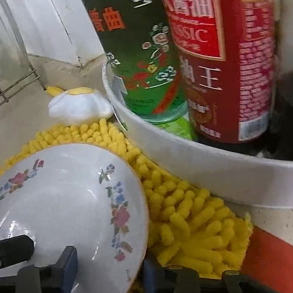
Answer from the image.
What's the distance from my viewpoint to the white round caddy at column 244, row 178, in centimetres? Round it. The white round caddy at column 244, row 178 sits about 15 cm away.
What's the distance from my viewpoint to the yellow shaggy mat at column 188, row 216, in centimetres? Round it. The yellow shaggy mat at column 188, row 216 sits about 16 cm away.
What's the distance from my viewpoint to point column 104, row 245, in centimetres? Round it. Point column 104, row 245 sits about 14 cm away.
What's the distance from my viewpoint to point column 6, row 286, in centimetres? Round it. Point column 6, row 286 sits about 7 cm away.
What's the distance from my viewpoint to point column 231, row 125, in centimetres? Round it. Point column 231, row 125 sits about 16 cm away.
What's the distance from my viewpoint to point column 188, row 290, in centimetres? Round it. Point column 188, row 290 sits about 7 cm away.
